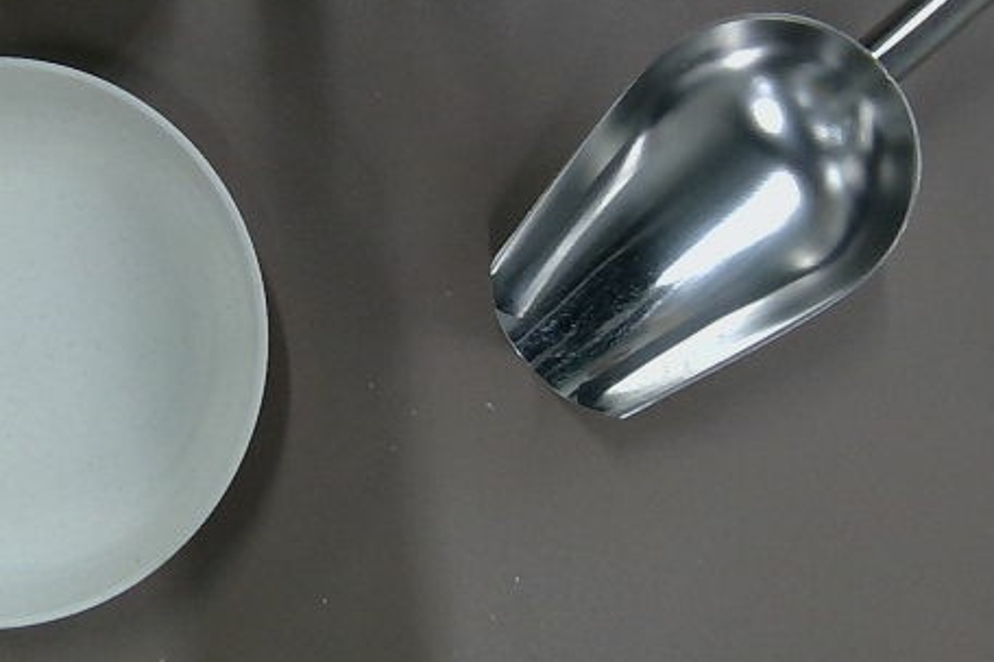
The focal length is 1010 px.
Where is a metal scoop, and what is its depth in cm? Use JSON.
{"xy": [713, 221], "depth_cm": 33.3}
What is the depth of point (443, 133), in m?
0.37
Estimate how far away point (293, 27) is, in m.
0.37
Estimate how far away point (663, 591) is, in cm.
35.6
